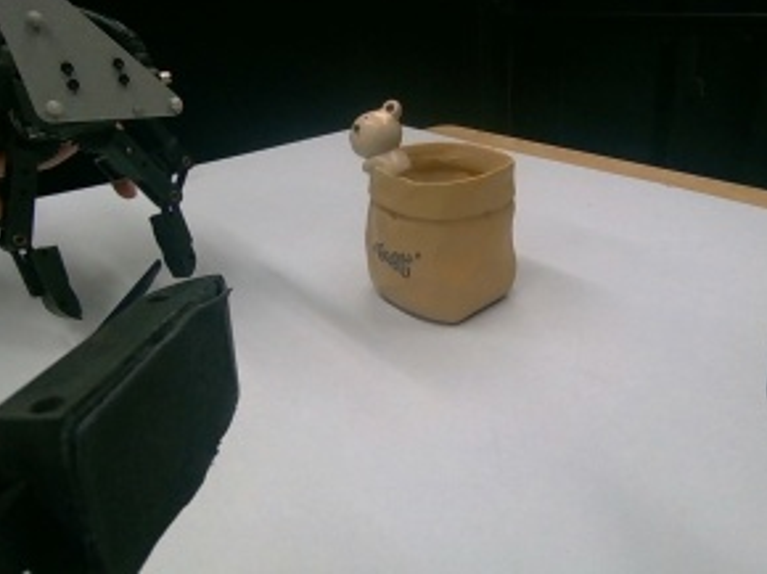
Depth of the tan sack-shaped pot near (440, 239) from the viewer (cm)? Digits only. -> 28.0
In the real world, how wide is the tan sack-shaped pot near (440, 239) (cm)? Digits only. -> 7.8
